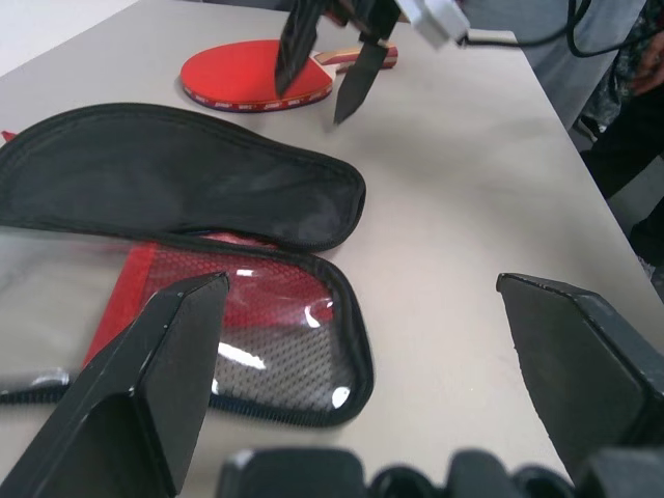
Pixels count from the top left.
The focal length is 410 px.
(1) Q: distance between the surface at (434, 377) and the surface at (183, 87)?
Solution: Approximately 44.0 centimeters.
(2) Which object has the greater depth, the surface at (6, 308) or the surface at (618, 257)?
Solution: The surface at (618, 257).
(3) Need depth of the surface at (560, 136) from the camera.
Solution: Approximately 42.1 centimeters.
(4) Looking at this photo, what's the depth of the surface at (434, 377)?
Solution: Approximately 22.1 centimeters.
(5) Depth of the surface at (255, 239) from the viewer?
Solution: Approximately 28.1 centimeters.
